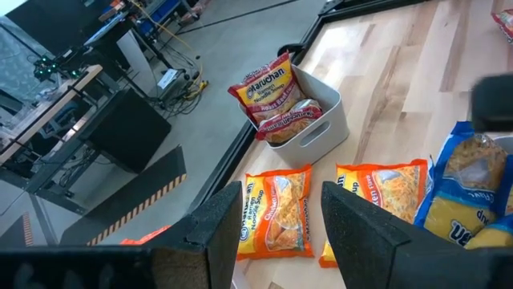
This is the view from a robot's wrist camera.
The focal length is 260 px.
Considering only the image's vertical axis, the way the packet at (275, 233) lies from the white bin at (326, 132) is down.
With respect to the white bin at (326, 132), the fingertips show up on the left side of the frame.
